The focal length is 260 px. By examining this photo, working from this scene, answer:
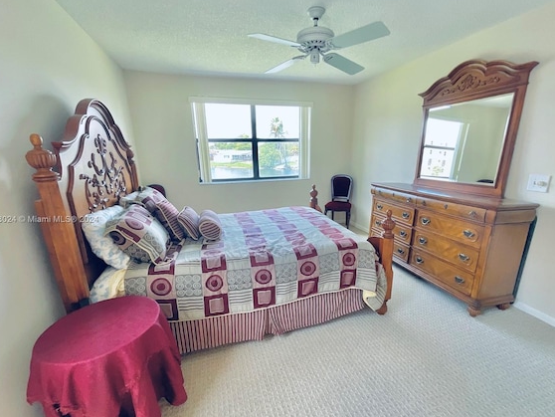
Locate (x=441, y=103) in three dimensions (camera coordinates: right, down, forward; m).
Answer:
(1.76, -1.12, 2.71)

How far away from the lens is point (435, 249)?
7.65ft

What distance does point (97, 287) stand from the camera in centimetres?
157

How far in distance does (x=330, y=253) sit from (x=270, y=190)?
2609mm

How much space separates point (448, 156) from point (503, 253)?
3.81ft

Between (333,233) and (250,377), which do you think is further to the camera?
(333,233)

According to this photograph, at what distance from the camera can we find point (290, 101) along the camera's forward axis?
416 cm

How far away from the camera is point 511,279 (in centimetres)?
207

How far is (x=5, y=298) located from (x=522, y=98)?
3550 mm

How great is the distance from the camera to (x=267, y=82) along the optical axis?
13.1 ft

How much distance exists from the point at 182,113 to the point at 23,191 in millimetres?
2743

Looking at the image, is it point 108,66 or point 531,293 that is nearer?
point 531,293

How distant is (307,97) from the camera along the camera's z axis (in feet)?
13.9

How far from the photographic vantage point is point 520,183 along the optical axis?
2080 mm

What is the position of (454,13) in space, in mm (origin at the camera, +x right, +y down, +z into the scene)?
(1391, -1519, 2015)

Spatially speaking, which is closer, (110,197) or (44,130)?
(44,130)

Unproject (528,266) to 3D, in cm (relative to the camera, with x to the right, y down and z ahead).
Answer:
(212, 49, 203)

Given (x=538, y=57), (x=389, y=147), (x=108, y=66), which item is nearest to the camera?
(x=538, y=57)

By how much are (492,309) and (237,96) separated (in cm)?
400

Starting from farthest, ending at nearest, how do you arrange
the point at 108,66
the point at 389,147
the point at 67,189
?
the point at 389,147 → the point at 108,66 → the point at 67,189

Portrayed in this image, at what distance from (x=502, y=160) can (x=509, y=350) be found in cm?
152

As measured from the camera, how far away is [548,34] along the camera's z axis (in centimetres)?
187

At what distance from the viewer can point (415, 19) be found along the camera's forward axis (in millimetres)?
2113
